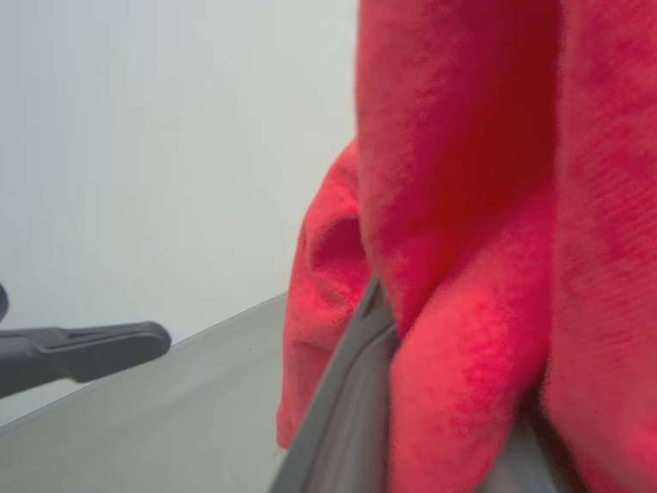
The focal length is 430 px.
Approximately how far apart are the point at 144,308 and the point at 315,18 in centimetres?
55.9

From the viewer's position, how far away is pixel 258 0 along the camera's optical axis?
0.635 metres

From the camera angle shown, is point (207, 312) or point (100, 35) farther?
point (207, 312)

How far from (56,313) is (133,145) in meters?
0.279

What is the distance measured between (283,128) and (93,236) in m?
0.329

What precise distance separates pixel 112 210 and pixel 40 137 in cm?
13.2

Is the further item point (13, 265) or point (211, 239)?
point (211, 239)

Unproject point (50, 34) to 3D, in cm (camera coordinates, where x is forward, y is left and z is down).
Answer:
(56.5, 33.7, -26.1)

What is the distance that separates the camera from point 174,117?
2.197 feet

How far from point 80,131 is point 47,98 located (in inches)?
2.07

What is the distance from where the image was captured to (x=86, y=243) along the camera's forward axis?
2.310ft

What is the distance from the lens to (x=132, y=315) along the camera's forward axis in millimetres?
782

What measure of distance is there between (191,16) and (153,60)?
0.262ft

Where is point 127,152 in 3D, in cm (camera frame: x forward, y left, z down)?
(66.6, 28.4, -13.6)

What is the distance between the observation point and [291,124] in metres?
0.750

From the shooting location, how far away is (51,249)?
683 mm

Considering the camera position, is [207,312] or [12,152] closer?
[12,152]

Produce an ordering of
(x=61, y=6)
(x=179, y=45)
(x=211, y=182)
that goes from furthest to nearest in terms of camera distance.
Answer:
(x=211, y=182)
(x=179, y=45)
(x=61, y=6)

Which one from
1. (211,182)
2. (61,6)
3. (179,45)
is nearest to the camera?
(61,6)

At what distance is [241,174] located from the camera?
757mm

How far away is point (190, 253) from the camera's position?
2.575ft

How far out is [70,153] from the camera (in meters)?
0.638

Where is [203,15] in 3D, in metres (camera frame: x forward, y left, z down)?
(0.619, 0.174, -0.326)
